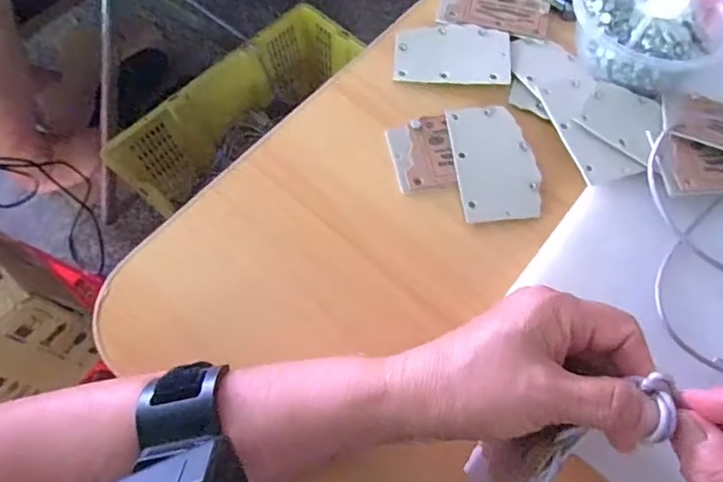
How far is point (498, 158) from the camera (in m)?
0.36
